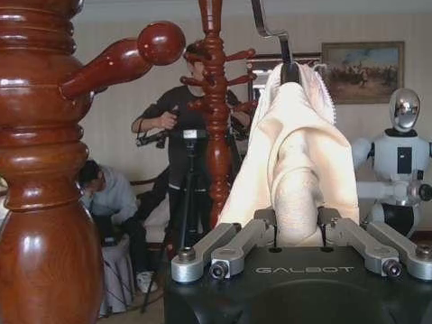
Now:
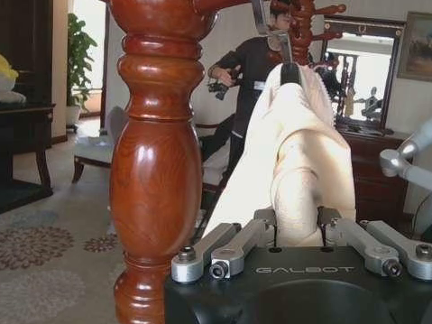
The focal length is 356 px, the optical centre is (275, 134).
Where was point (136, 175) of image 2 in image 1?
[22, 270]
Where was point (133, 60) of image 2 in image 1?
[4, 153]
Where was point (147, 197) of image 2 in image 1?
[37, 291]
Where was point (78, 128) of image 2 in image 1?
out of view
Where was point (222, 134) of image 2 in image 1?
[160, 188]
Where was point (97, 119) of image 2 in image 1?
hidden
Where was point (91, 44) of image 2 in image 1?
hidden
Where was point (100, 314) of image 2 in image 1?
out of view
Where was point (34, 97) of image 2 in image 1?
out of view
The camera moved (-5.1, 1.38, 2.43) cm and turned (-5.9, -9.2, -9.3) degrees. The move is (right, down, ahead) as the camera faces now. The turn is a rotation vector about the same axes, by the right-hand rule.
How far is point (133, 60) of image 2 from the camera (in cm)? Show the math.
Same point in image 1: (4, 153)
Lens distortion: small
Without the rotation = (4, 153) rotated by (5.9, 9.2, 9.3) degrees = (87, 81)
Shift in x = 87 - 133 = -46 px
Pixels from centre = 87 - 275 = -188 px
Depth = (focal length · move right - pixels from centre · move ahead) / shift = (356 · (-5.1) - (-188) · 2.43) / (-46) = (-1815.6 - (-456.84)) / (-46) = -1358.76 / (-46) = 29.5 cm
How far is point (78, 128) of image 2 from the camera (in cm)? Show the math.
Same point in image 1: out of view, so can't triangulate
Depth by eye ≈ 528.3 cm
